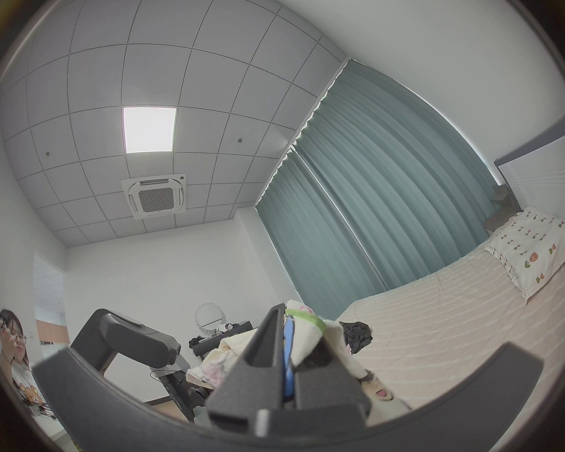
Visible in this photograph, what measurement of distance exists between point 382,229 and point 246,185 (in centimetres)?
239.8

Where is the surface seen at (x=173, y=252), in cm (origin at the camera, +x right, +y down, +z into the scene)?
(-208.6, 51.0, 266.6)

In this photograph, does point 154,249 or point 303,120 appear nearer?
point 303,120

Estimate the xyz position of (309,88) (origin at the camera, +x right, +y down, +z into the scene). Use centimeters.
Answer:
(35.8, -184.2, 170.2)

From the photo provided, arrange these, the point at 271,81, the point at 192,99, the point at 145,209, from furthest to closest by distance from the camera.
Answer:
the point at 145,209
the point at 271,81
the point at 192,99

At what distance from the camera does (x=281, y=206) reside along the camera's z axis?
298.7cm

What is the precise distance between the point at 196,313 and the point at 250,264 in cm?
143.6

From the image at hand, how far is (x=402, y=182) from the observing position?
1.412 metres

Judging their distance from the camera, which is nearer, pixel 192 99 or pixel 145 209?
pixel 192 99

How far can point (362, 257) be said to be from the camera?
6.261 ft

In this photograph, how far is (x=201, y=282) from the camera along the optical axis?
8.639 ft

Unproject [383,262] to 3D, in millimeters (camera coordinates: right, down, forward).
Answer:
(1214, 439, 1702)

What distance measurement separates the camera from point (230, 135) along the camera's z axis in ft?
6.123

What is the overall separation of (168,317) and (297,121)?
12.300 ft

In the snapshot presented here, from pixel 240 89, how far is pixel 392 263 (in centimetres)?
264.4

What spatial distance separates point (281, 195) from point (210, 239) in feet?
5.740

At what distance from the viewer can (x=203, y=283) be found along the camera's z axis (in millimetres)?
2641

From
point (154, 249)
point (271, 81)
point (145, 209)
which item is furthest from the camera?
point (154, 249)

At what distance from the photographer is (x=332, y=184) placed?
2.092 meters

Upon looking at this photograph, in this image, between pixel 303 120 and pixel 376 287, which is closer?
pixel 376 287

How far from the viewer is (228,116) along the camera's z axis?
5.306ft

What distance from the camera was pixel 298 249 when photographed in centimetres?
283.9

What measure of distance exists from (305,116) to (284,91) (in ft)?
1.927
